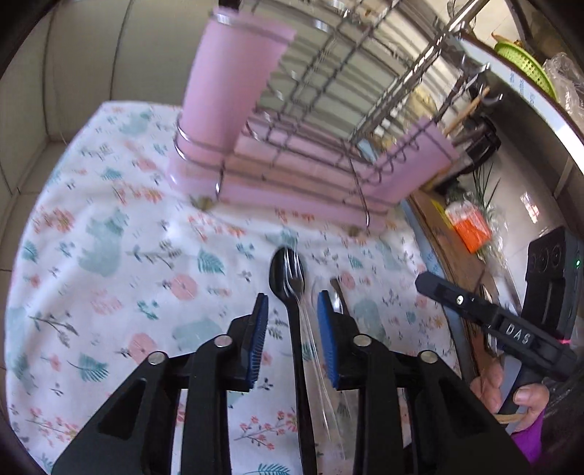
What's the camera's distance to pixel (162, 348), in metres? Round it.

0.12 metres

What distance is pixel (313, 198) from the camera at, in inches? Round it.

9 inches

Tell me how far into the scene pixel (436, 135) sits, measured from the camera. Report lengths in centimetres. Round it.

17 centimetres

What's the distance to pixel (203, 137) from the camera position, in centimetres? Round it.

15 centimetres

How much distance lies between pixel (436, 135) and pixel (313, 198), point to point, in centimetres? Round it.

14 centimetres

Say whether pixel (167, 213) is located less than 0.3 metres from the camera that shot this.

yep

